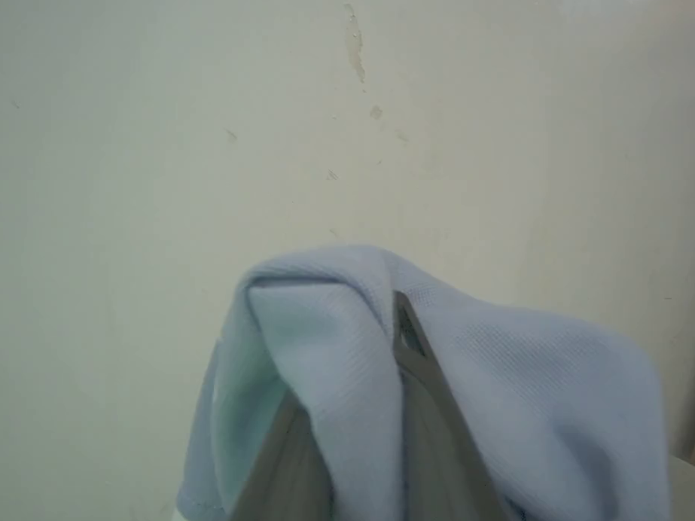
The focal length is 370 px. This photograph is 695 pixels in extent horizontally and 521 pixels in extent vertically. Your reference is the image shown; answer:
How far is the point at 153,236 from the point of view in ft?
1.338

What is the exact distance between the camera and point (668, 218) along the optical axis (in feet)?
2.148

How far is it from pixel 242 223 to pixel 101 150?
150 millimetres

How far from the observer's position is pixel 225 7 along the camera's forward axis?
381mm

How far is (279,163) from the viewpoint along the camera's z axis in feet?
1.413

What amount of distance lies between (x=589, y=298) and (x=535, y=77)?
39.6 cm

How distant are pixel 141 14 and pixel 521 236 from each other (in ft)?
1.805

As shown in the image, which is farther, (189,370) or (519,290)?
(519,290)

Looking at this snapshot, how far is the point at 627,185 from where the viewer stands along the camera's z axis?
61.3 centimetres

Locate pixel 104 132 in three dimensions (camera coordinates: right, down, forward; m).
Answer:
(-0.239, -0.126, 0.375)

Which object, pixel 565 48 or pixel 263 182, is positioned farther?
pixel 565 48

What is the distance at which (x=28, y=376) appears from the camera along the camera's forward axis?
16.04 inches

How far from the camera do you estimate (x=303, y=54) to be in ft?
1.367

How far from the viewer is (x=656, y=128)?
1.951 ft

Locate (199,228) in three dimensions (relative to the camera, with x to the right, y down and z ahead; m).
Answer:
(-0.161, -0.035, 0.419)

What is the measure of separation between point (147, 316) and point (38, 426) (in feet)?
0.550

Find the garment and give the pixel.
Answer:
(352, 348)
